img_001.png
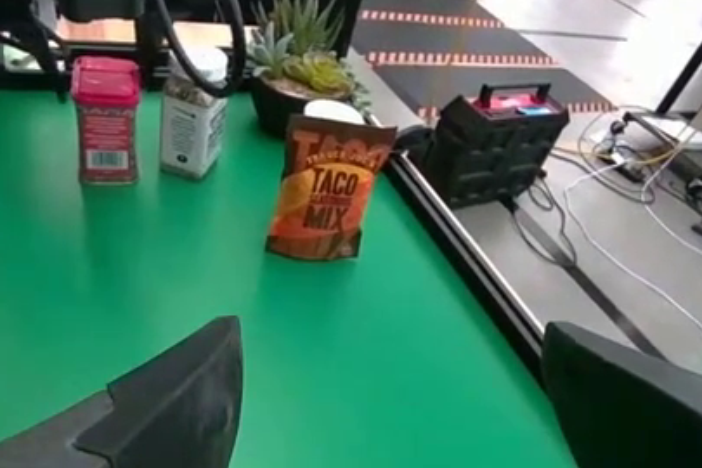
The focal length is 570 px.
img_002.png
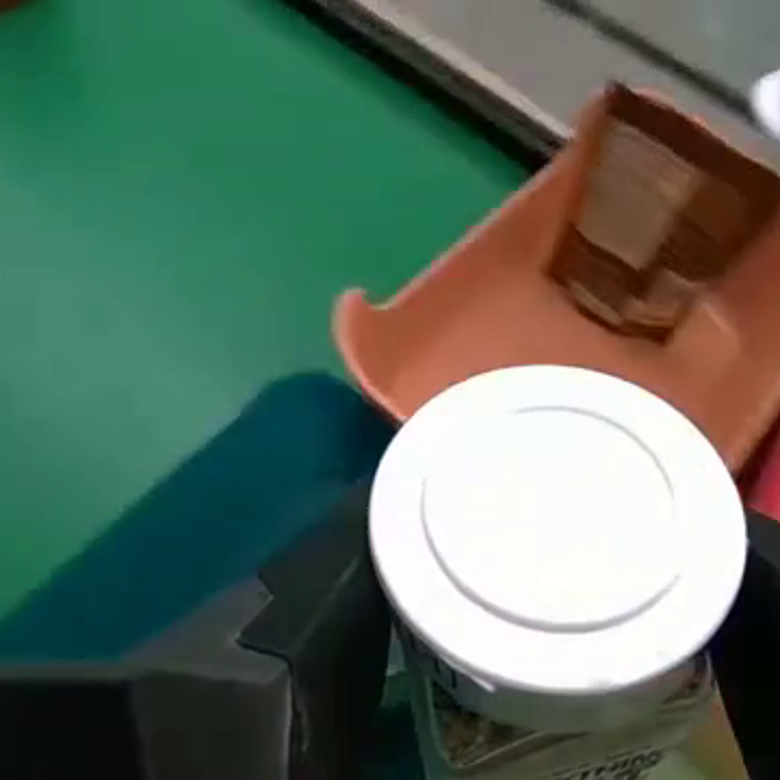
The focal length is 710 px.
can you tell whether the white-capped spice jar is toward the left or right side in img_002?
right
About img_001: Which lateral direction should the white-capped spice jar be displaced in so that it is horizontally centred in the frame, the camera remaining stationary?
right
